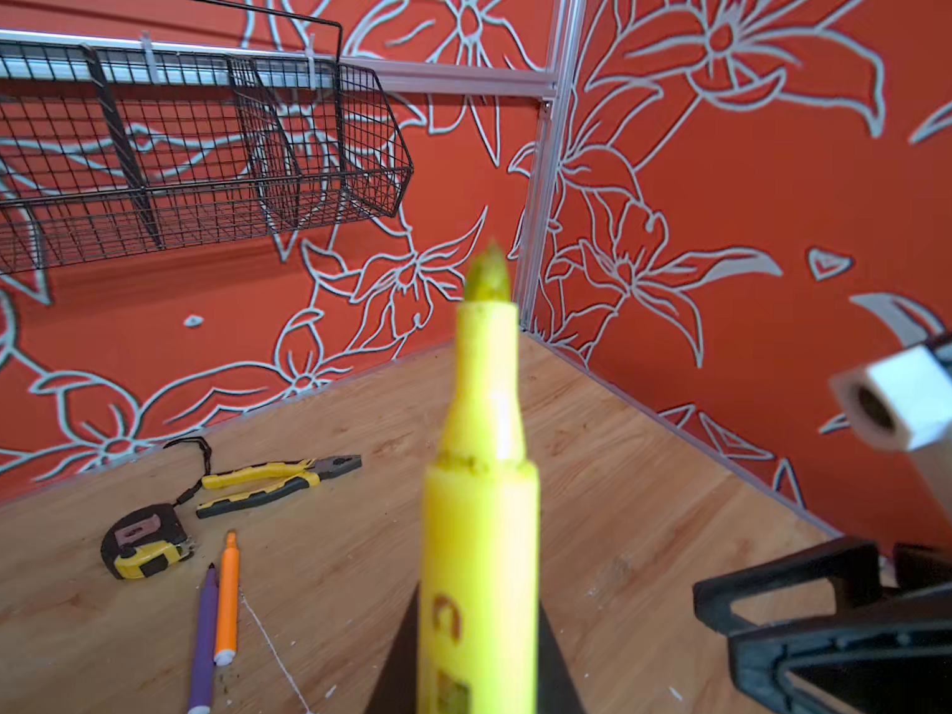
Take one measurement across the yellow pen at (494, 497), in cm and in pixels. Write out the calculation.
Real size ~ 1.5 cm
Edge pixels: (423, 496), (540, 498)
Size in the image = sqrt((540 - 423)**2 + (498 - 496)**2) = 117 px
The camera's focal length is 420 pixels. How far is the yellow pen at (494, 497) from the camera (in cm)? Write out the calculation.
Distance from the camera = focal length * real size / size in the image = 420 * 1.5 / 117 = 5.4 cm
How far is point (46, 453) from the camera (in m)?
0.480
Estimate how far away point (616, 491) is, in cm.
52.2
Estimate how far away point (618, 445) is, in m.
0.590
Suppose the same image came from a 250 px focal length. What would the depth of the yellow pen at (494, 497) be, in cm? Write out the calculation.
Distance from the camera = focal length * real size / size in the image = 250 * 1.5 / 117 = 3.2 cm
